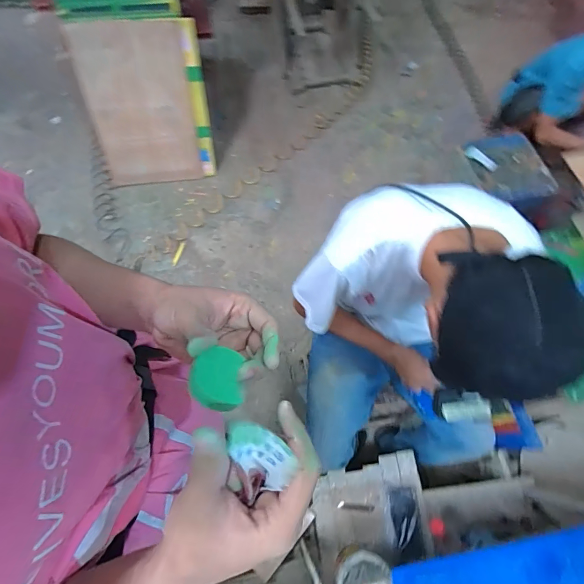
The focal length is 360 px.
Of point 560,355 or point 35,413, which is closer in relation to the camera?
point 35,413

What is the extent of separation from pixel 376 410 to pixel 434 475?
1.950ft

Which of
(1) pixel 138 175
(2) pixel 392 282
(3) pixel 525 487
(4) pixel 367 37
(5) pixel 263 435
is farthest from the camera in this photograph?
(4) pixel 367 37

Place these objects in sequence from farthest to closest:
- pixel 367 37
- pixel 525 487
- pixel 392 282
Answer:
pixel 367 37
pixel 525 487
pixel 392 282

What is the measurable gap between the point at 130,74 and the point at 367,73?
125.3 centimetres

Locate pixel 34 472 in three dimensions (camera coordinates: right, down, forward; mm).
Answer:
(-158, 111, 223)

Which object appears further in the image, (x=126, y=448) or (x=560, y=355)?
(x=560, y=355)

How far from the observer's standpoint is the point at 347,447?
87.3cm

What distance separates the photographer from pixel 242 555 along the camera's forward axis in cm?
21.2

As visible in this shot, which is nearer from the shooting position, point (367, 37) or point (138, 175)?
point (138, 175)

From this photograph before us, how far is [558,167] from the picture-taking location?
172.9 cm

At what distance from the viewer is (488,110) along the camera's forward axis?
1.933m

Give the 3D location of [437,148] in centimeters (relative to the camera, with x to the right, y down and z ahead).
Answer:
(76.4, -75.2, 190.2)

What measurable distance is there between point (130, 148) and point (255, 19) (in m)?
1.381

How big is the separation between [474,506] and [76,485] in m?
1.102

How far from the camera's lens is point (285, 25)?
2193mm

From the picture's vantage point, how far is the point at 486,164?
1.300 meters

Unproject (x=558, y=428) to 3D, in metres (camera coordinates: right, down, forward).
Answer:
(1.008, 0.517, 1.375)

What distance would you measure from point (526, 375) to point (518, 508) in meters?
0.868

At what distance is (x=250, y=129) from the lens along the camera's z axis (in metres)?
1.942

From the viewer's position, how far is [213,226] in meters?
1.672

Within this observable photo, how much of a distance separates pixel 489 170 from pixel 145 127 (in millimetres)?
1433

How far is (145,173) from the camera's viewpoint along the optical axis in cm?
175.3
